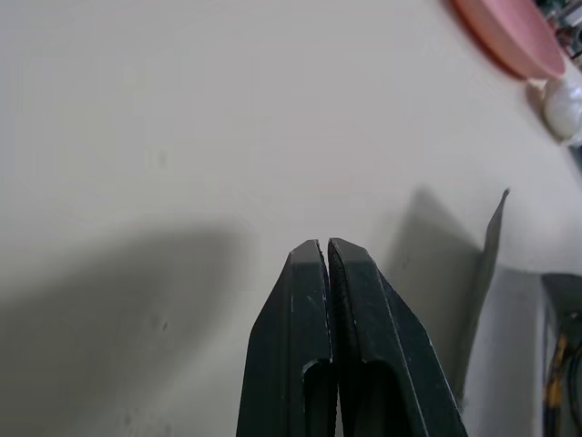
| point <400, 314> range from camera (inches) | 2.7 |
| 3D distance between point <400, 314> and point <142, 228> (inches) | 3.1 |
| closer one (point <450, 226>, point <87, 264>) | point <87, 264> |
| point <509, 86> distance from point <131, 315> (inches) | 15.8 |
